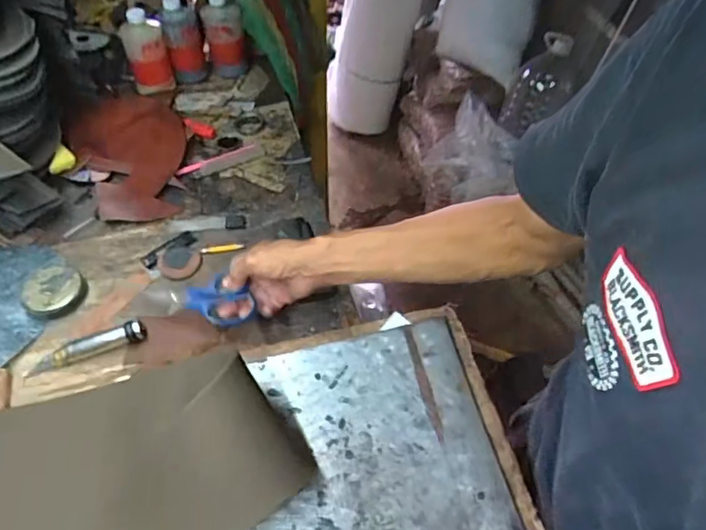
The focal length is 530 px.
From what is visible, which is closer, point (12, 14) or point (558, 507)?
point (558, 507)

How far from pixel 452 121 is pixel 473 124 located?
19.6 centimetres

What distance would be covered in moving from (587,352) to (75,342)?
586 mm

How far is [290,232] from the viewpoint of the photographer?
2.612 feet

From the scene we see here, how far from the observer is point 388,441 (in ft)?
1.848

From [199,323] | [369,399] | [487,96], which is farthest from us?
[487,96]

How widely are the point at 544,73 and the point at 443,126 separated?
0.442 metres

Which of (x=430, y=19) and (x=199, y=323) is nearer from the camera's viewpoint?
(x=199, y=323)

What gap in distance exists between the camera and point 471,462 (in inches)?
21.44

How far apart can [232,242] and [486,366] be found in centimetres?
102.9

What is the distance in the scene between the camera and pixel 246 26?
1020 millimetres

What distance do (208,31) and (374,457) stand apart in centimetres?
84.5

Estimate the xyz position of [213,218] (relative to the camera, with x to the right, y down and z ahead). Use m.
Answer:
(-0.213, -0.070, 0.812)

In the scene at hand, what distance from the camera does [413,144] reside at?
2.122 metres

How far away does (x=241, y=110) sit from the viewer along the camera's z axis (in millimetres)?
1009

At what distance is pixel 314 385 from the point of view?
60.4cm

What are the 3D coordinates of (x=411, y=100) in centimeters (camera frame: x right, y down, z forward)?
(23.4, -65.4, 212.0)

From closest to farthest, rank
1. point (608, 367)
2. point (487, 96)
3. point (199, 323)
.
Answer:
point (608, 367), point (199, 323), point (487, 96)

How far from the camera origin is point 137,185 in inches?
33.79

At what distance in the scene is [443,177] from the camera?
5.902ft

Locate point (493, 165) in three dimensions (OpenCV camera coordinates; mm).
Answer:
(459, -325, 1731)

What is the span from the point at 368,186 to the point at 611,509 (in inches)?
72.07

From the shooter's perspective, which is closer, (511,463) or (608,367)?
(608,367)
